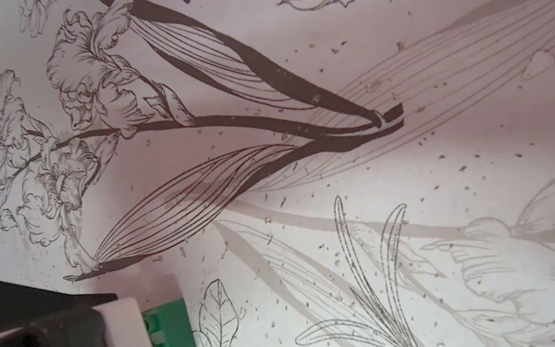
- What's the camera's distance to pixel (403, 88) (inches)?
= 6.5
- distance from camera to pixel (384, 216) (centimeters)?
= 16.9
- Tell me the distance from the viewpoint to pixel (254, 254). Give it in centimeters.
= 20.8
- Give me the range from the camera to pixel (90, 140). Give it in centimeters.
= 29.1
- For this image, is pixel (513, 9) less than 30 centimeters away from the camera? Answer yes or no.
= yes
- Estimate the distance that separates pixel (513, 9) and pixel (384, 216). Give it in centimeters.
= 8.9
